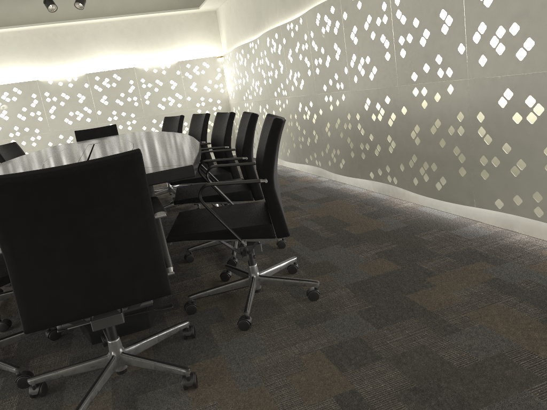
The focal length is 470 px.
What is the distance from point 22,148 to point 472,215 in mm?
5487

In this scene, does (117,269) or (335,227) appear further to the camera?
(335,227)

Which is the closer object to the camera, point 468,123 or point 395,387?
point 395,387

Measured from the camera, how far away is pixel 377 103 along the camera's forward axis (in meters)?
3.24

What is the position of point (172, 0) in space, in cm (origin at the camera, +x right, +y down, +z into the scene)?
(-135, -275, 637)

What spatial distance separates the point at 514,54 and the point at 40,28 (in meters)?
5.71

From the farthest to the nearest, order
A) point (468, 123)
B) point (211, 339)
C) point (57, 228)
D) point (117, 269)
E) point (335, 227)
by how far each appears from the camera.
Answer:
point (335, 227)
point (468, 123)
point (211, 339)
point (117, 269)
point (57, 228)

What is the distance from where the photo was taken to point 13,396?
5.20 feet

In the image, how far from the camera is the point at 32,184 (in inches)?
47.1

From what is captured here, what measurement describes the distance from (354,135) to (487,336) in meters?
2.20

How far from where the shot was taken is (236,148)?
2779 mm

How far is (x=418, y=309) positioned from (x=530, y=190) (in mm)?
854

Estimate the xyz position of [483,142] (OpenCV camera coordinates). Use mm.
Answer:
(1021, -302, 2301)

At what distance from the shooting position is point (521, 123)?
2054 mm

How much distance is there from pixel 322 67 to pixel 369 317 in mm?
2528

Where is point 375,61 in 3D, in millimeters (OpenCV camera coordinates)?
(648, -913, 3003)

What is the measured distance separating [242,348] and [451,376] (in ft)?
2.26

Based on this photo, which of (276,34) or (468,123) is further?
(276,34)

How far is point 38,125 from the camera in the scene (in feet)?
19.6

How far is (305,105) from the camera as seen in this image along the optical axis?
4.19 meters

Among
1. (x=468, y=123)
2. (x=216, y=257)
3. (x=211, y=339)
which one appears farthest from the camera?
(x=216, y=257)

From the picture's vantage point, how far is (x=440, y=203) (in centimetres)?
283

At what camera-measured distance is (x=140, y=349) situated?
5.31 ft
